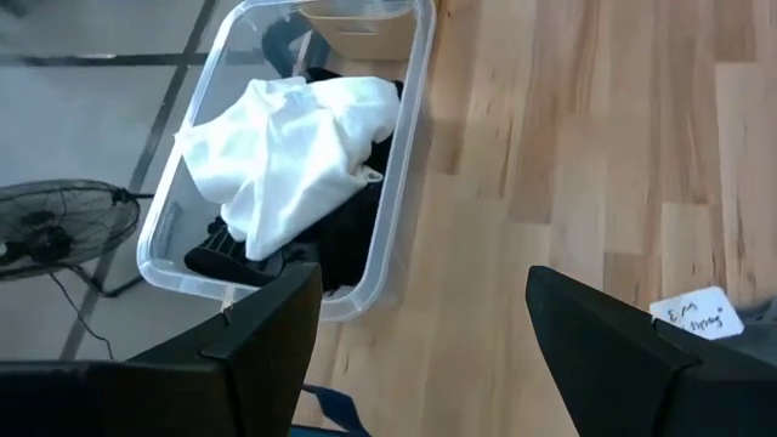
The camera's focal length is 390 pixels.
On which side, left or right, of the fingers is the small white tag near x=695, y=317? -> Right.
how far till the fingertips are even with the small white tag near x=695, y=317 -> 15.9 centimetres.
